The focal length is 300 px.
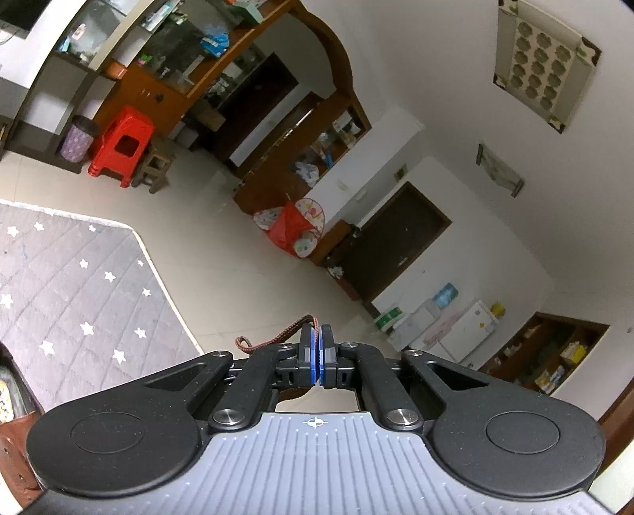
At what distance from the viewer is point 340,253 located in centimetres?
465.2

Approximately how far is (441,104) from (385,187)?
1.88 meters

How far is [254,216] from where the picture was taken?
150.95 inches

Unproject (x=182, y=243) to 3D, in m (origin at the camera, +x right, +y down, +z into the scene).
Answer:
(-1.019, -0.133, 2.121)

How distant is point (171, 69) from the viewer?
1.85m

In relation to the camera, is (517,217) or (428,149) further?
(428,149)

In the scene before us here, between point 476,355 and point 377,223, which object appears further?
point 377,223

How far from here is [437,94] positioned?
250.0 cm

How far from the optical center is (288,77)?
4115 mm

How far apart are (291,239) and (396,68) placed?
2.47 meters

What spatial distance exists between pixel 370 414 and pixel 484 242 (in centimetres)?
455.1

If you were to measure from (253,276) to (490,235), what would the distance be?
3.40 m

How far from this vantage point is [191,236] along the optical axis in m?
2.31

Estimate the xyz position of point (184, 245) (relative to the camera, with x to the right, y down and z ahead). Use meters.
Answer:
(-1.002, -0.115, 2.122)

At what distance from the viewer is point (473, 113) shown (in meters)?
2.27

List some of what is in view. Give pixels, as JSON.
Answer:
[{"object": "brown lace", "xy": [277, 337]}]

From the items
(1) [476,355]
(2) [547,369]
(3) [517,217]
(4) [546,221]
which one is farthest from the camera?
(1) [476,355]

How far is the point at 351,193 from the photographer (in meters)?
4.01
